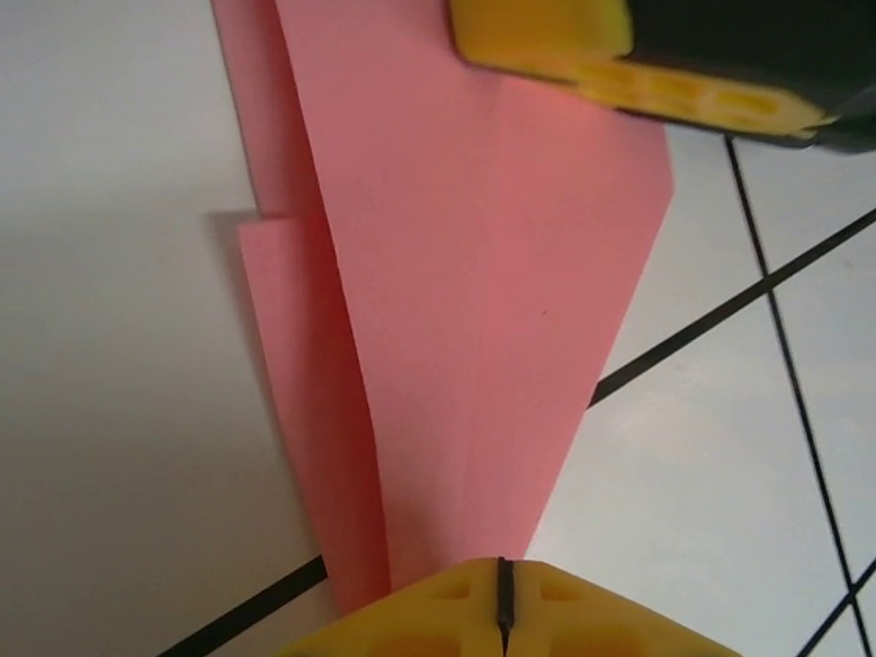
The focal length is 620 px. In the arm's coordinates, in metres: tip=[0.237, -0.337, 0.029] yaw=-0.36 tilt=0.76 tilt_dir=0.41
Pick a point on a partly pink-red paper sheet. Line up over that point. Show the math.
Partly pink-red paper sheet: at (494, 204)
Where the gripper would land: (440, 560)
Offset right in the image ≈ 0.010 m
Offset up in the image ≈ 0.066 m
Image right, in the arm's axes = (cos(yaw), sin(yaw)) = (cos(-0.36), sin(-0.36)) = (0.936, -0.352)
Image up, in the arm's axes = (-sin(yaw), cos(yaw)) = (0.352, 0.936)
Move = offset right × image right + offset up × image up = 0.010 × (0.936, -0.352) + 0.066 × (0.352, 0.936) = (0.033, 0.058) m
Goal = tip + move = (0.237, -0.337) + (0.033, 0.058) = (0.270, -0.279) m
Distance to move = √(0.033² + 0.058²) = 0.067 m
Lined up to begin with (within 0.02 m)? 0.067 ≥ 0.02, so no
